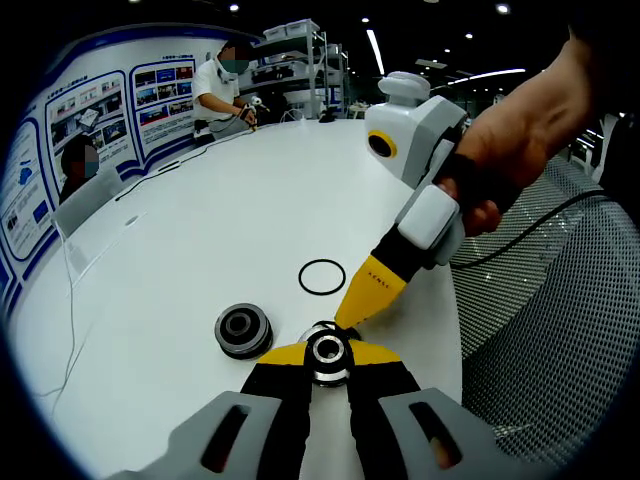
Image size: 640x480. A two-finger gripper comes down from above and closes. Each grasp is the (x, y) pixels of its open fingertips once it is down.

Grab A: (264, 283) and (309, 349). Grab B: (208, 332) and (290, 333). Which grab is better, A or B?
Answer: B

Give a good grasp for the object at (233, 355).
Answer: [[212, 358], [278, 312]]

